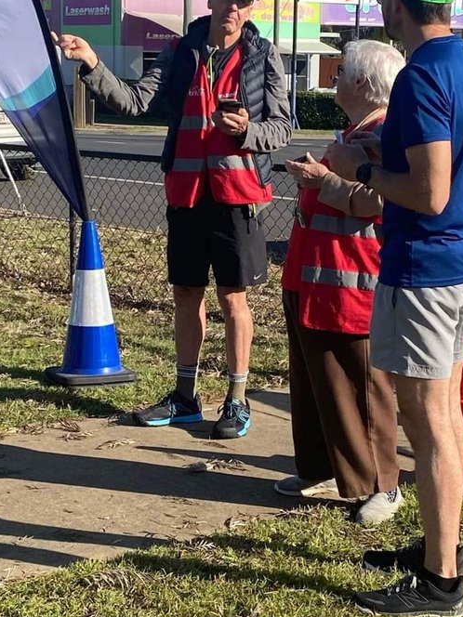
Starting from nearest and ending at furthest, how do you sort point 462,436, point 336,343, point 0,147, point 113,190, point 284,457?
point 462,436, point 336,343, point 284,457, point 0,147, point 113,190

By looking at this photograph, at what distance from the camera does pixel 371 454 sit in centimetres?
393

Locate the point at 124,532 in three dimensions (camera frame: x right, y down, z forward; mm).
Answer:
(-382, 799, 3840)

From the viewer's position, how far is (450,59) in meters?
2.96

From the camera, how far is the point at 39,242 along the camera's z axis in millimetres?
9696

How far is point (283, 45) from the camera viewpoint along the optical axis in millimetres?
41897

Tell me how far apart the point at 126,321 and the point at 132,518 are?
3.12 m

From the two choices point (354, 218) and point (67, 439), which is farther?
point (67, 439)

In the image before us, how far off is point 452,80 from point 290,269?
1253mm

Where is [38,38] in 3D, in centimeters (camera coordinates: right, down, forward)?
(-99, -138, 540)

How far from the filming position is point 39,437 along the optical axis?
15.8 ft

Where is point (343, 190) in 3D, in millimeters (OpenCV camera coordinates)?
(381, -403, 3581)

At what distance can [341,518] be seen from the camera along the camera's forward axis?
4.00 metres

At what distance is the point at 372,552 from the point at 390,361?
766mm

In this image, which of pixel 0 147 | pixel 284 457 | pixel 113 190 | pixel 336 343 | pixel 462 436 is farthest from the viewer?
pixel 113 190

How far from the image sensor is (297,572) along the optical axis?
3.53 metres

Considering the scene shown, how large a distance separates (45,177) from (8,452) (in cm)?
1099

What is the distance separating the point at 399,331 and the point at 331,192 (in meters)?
0.69

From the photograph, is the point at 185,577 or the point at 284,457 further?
the point at 284,457

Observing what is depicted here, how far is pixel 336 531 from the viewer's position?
388cm

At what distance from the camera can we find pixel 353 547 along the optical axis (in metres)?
3.74

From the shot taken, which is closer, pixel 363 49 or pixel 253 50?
pixel 363 49

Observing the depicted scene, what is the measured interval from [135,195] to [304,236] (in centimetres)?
1002
